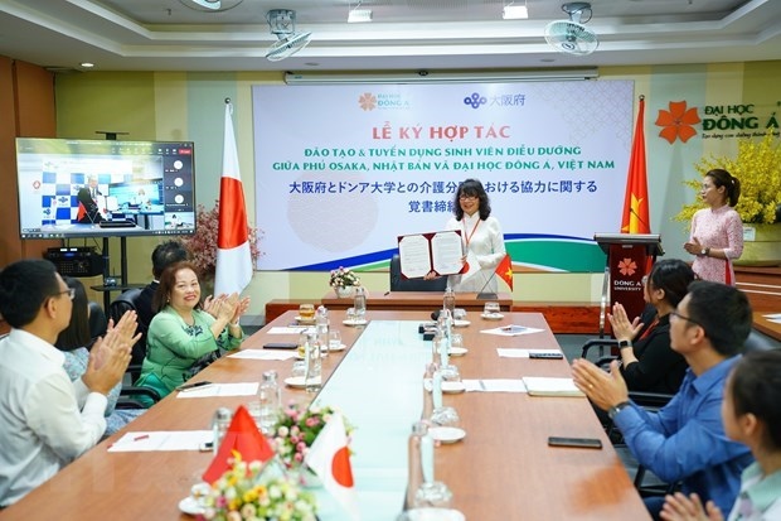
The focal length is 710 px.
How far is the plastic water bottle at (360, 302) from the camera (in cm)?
423.0
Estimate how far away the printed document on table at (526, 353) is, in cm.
332.9
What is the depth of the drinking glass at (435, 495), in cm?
158.7
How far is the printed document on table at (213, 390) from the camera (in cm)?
270.9
